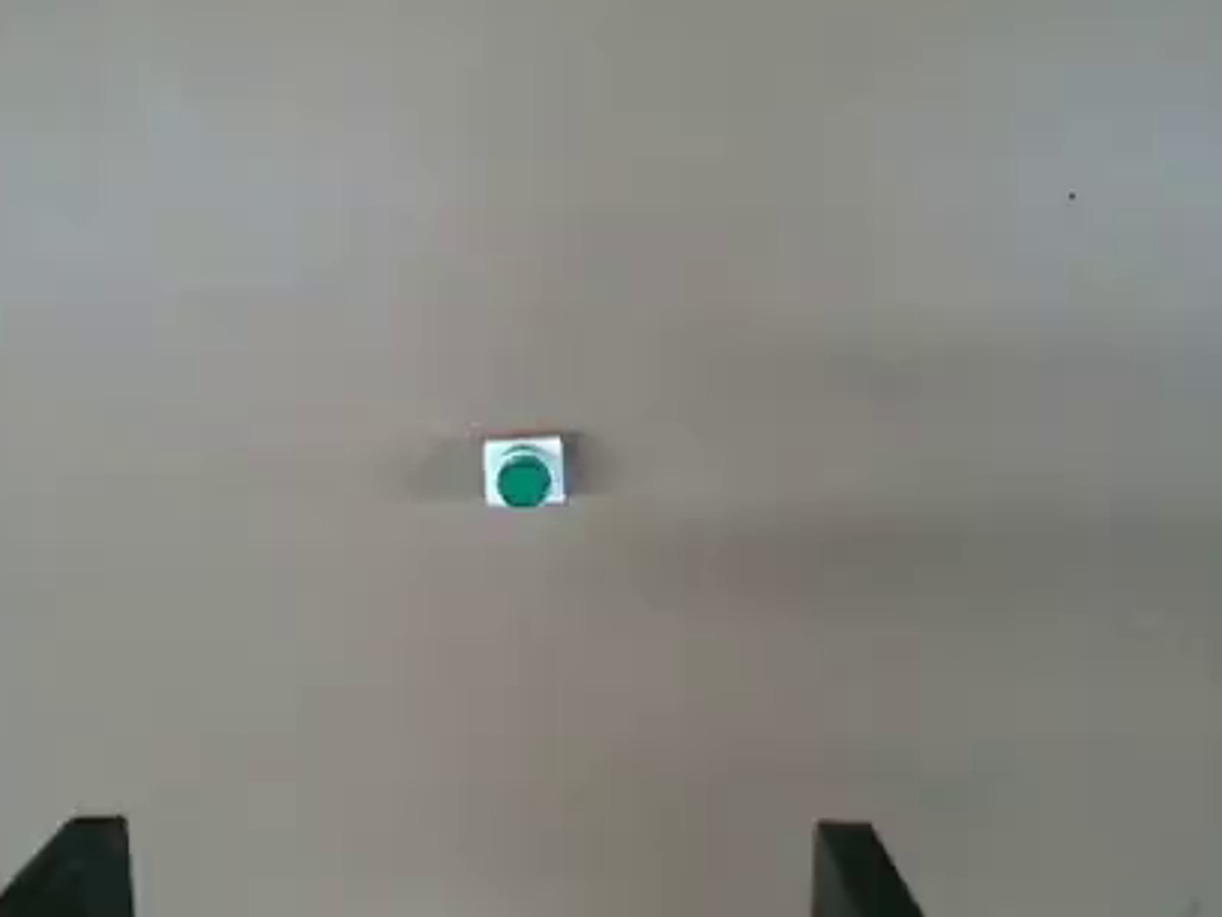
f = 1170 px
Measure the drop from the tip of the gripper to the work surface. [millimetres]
I'd estimate 435 mm.
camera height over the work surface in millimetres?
The camera is at 581 mm.
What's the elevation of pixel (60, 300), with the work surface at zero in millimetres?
Its height is 0 mm.
